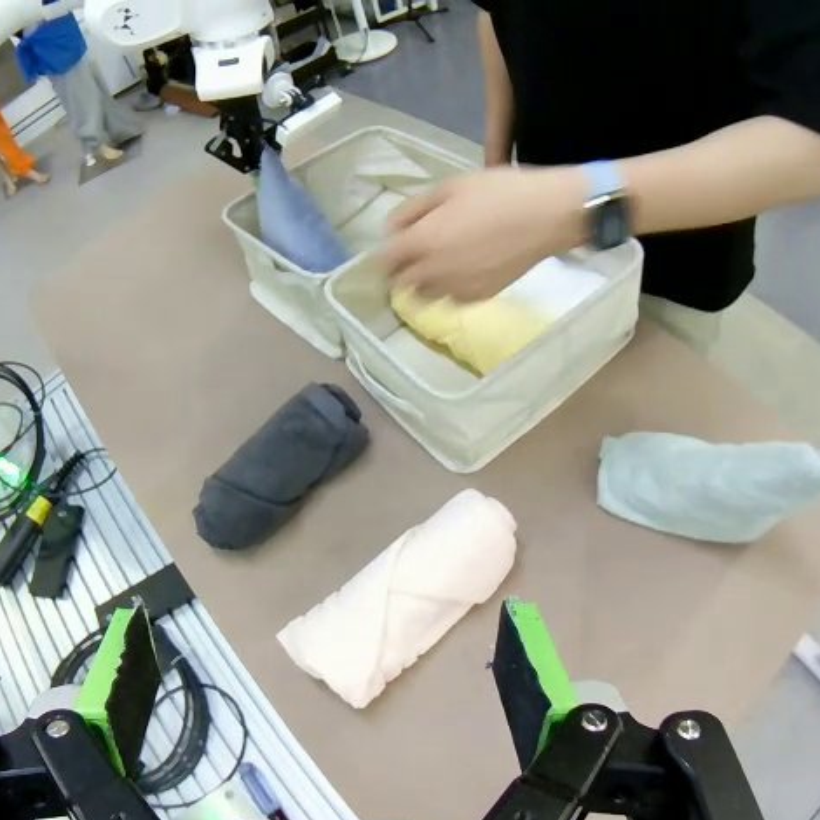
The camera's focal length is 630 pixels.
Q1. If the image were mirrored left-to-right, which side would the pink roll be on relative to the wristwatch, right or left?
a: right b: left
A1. a

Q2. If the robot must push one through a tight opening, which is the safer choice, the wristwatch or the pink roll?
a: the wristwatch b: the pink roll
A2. a

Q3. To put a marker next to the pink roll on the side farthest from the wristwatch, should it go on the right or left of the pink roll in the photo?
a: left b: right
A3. a

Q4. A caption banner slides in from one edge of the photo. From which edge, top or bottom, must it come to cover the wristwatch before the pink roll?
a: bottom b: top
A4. b

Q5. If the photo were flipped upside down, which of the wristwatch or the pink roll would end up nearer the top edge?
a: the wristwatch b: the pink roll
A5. b

